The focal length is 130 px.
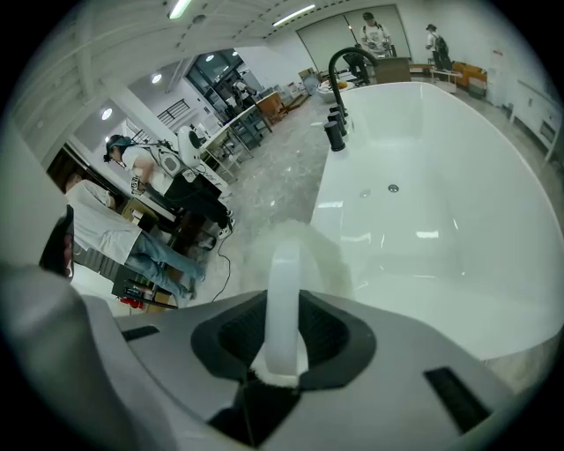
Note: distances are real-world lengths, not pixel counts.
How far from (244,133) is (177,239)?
95.13 inches

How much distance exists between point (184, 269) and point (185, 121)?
7767 mm

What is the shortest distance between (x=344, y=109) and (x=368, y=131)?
62.4 cm

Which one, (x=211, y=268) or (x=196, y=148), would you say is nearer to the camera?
(x=196, y=148)

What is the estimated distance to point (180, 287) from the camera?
1221 mm

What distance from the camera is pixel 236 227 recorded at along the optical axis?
144.4 cm

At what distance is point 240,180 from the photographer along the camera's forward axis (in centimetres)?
210.1

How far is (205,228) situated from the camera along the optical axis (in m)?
1.861

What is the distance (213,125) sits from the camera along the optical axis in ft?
7.098

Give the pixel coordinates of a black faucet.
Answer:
(333, 77)

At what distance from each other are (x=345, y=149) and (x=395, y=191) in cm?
53.4

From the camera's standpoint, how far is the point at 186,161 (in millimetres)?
891

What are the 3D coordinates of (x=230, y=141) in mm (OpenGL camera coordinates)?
(-1168, 1856, -2448)

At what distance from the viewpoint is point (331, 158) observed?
37.2 cm

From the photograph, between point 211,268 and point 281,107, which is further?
point 281,107

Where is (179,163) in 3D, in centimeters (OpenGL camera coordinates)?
(-86.9, 53.2, -86.5)

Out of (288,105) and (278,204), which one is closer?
(278,204)

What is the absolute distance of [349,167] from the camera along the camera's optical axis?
32.5 cm

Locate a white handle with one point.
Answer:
(285, 290)
